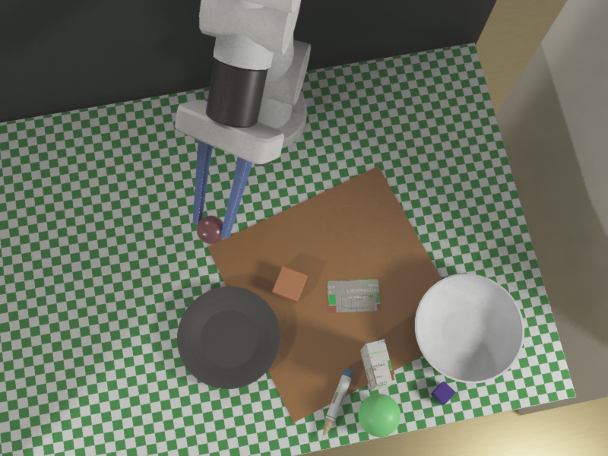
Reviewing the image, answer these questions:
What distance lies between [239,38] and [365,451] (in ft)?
4.68

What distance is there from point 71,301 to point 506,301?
0.72 meters

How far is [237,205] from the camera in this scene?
111.9cm

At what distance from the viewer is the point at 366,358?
130.6cm

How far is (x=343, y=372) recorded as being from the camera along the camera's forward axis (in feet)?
4.40

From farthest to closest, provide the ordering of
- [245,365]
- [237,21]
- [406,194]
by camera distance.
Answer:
[406,194], [245,365], [237,21]

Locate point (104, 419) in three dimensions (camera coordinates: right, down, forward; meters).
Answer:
(-0.318, 0.305, 1.320)

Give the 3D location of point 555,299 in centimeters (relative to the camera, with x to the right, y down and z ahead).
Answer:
(54.3, 15.3, 178.3)

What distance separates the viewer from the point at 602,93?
4.603 feet

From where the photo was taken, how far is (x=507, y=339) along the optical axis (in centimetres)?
135.4

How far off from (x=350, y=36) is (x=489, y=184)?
35.4 cm

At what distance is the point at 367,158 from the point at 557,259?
536 mm

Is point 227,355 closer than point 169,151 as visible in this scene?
Yes

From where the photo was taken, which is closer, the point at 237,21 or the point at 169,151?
the point at 237,21

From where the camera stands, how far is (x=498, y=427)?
7.156 feet

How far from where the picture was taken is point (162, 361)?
1.35m

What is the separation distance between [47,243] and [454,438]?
49.13 inches

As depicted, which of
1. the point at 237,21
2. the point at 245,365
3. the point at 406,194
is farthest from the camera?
the point at 406,194

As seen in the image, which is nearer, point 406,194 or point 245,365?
point 245,365

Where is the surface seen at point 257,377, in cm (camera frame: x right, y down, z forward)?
(-7.5, 23.9, 132.4)

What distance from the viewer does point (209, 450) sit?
131.2 cm

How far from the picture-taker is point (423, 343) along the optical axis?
134.2 cm

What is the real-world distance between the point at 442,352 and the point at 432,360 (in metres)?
0.04
